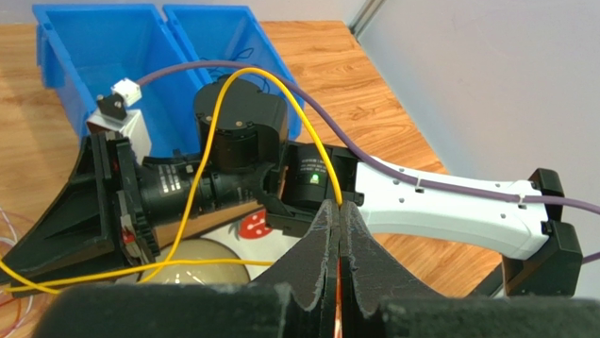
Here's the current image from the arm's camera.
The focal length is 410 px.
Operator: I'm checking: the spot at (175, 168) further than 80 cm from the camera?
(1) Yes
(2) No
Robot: 2
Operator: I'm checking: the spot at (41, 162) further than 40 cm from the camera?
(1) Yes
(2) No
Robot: 1
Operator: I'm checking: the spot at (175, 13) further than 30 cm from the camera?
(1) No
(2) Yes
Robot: 2
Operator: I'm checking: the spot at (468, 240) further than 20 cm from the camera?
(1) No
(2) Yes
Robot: 2
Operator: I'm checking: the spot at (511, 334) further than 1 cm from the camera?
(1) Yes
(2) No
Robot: 1
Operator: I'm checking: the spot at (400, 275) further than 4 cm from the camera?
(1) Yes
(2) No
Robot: 1
